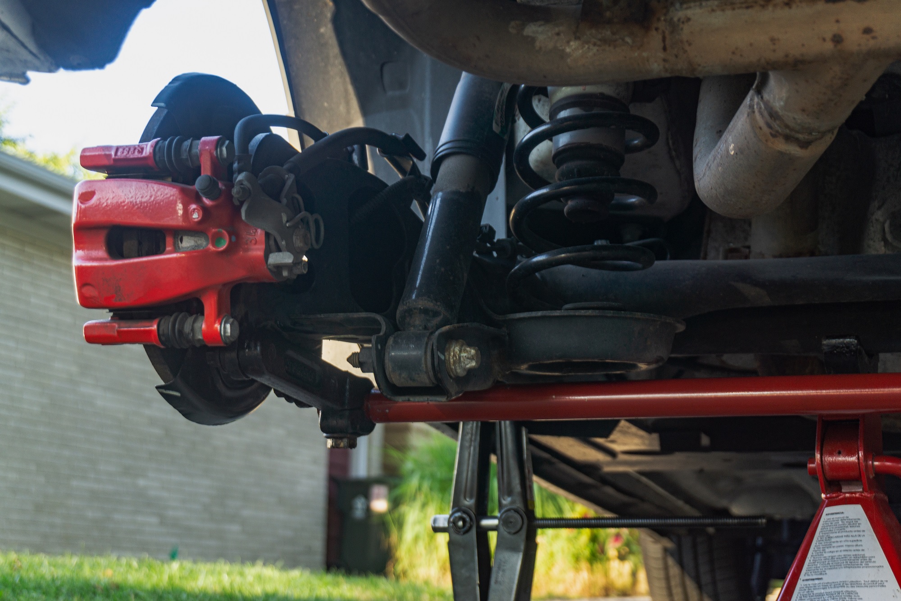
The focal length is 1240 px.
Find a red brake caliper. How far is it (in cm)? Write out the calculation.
Pixel: (182, 256)
Edge pixels: (75, 189), (230, 290)
Apparent span = √((230 - 75)² + (290 - 189)²) = 185 px
Physical span ≈ 16.1 cm
Depth = focal length · physical span / apparent span = 1240 · 16.1 / 185 = 107.9 cm
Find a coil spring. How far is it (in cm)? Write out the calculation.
Pixel: (580, 184)
Edge pixels: (571, 264), (593, 94)
Apparent span = √((593 - 571)² + (264 - 94)²) = 171 px
Physical span ≈ 17.0 cm
Depth = focal length · physical span / apparent span = 1240 · 17.0 / 171 = 123.3 cm
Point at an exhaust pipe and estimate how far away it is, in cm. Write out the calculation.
Pixel: (771, 130)
Edge pixels: (697, 188), (883, 58)
Apparent span = √((883 - 697)² + (188 - 58)²) = 227 px
Physical span ≈ 19.2 cm
Depth = focal length · physical span / apparent span = 1240 · 19.2 / 227 = 104.9 cm
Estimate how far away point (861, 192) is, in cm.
139.1
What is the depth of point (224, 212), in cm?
107.4
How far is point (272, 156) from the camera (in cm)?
112.9
